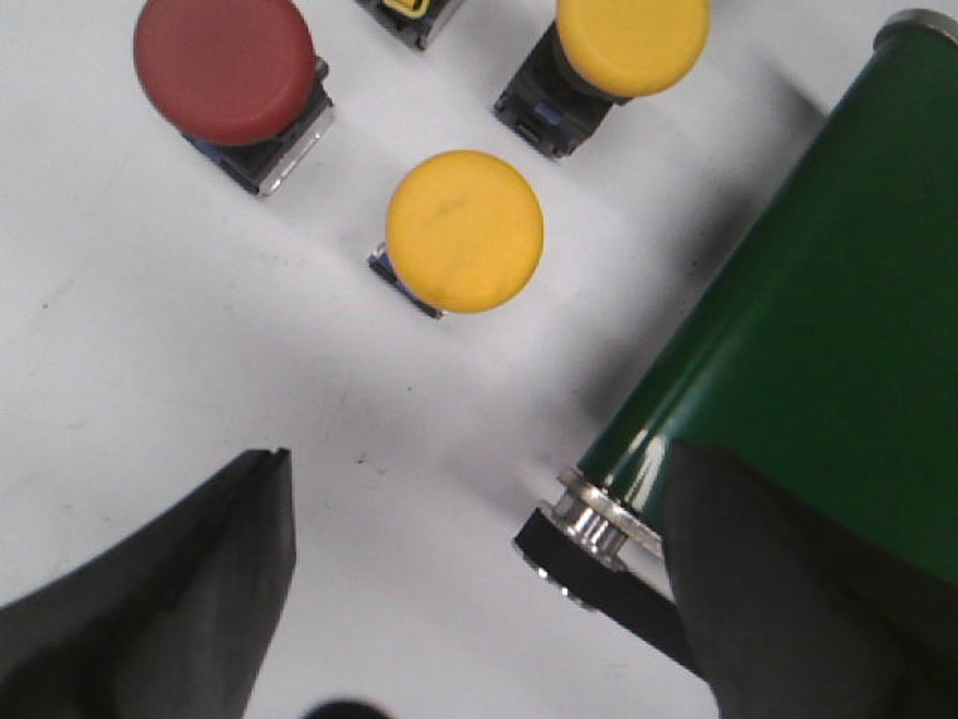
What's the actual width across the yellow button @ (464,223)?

1.5 inches, roughly.

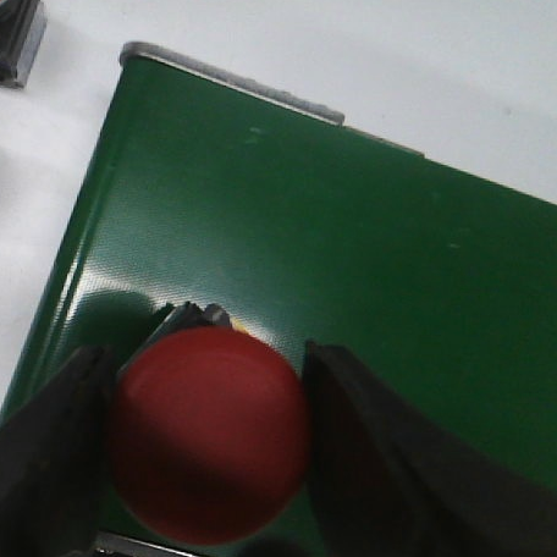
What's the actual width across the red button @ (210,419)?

1.5 inches, roughly.

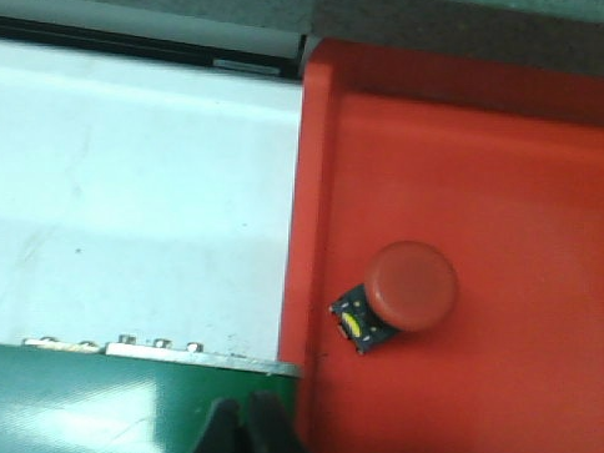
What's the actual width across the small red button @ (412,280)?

1.4 inches, roughly.

